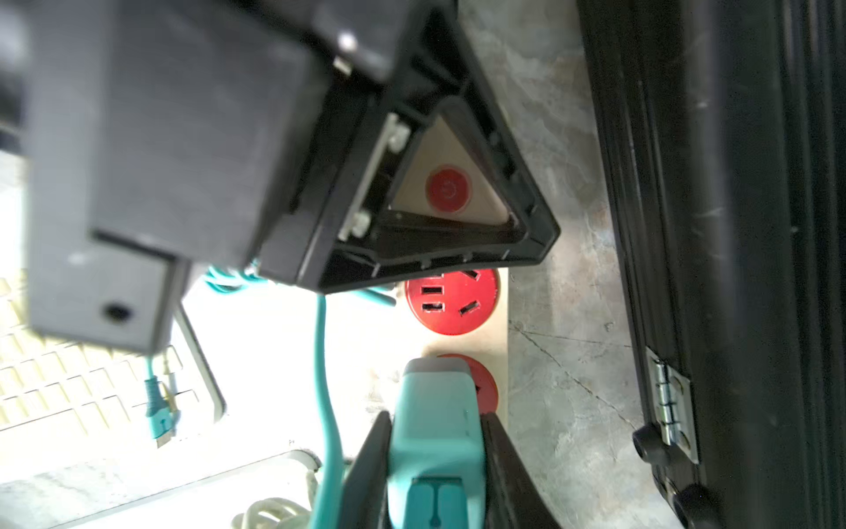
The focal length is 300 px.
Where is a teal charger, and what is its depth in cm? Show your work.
Pixel: (436, 452)
Opposite edges: (390, 443), (483, 443)
Apparent span = 483 − 390 = 93 px
Actual span ≈ 2.3 cm
Distance from the camera = focal length × actual span / apparent span = 300 × 2.3 / 93 = 7.4 cm
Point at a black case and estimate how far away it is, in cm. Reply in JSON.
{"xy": [718, 83], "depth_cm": 7.1}
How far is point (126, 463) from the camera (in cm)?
18.4
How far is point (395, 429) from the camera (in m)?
0.08
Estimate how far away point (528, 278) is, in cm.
14.5
